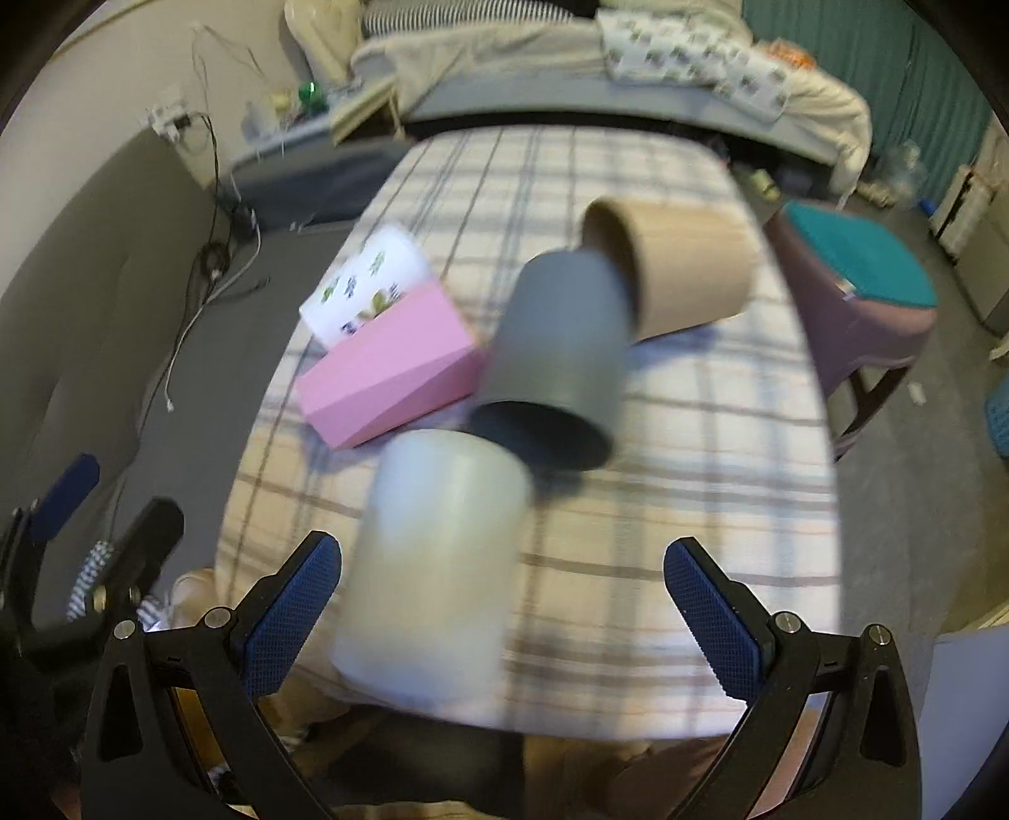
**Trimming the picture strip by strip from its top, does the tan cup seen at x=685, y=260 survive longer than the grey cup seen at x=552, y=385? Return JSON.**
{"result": "no"}

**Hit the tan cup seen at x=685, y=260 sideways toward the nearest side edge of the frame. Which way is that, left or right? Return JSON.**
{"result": "right"}

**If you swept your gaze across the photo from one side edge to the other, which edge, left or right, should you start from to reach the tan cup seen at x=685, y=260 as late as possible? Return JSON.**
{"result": "left"}

